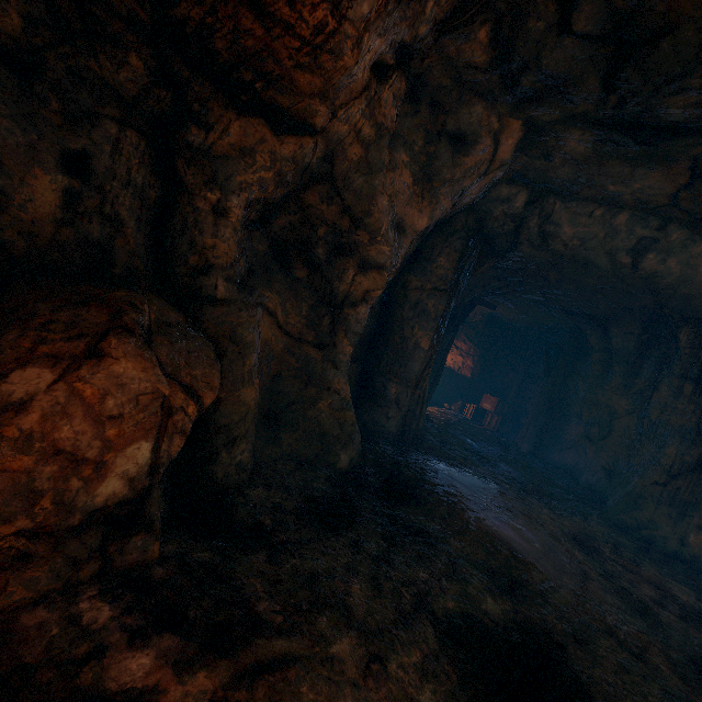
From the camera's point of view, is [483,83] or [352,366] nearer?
[483,83]

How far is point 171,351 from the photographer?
90.4 inches

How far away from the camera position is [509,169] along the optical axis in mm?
5820

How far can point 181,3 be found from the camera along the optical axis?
233 cm

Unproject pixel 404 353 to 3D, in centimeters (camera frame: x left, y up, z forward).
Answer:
(-101, -5, 670)

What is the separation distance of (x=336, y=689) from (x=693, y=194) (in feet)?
23.3

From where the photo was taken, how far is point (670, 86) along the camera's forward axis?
3182 millimetres

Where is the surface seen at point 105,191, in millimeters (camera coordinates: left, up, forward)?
(2020, 1315, 2893)

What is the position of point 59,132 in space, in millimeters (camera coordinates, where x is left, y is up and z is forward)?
(2316, 1740, 2791)

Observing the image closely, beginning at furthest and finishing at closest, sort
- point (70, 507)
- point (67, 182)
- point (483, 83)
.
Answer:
point (483, 83), point (67, 182), point (70, 507)

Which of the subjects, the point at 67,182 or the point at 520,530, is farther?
the point at 520,530

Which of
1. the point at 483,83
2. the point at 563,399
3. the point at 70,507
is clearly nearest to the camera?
the point at 70,507

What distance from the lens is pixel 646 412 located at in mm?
8070

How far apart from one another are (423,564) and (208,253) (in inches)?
133

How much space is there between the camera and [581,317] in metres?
10.1

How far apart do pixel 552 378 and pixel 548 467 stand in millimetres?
2929

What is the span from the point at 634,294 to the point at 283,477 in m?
7.91

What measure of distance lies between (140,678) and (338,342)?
3.65m

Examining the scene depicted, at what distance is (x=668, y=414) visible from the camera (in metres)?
7.35

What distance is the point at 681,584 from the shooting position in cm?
498

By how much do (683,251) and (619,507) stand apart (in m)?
4.91

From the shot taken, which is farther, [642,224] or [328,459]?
[642,224]

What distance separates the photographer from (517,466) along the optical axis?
871cm
